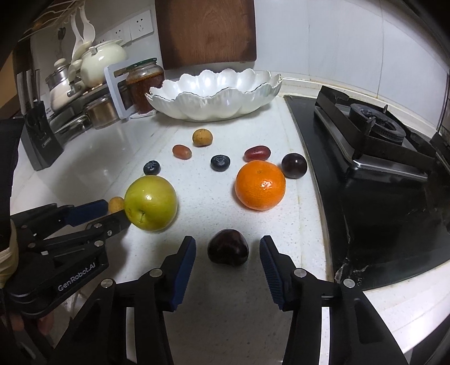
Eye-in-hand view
What would you say the width of the dark glossy fruit at 228,247 is? (Unit: meters)
0.028
Say which is more distant from the camera: the white scalloped bowl at 208,97 or the dark glossy fruit at 228,247.
white scalloped bowl
Estimate the distance between the camera and the green apple at 150,198. (Unit: meters)
0.123
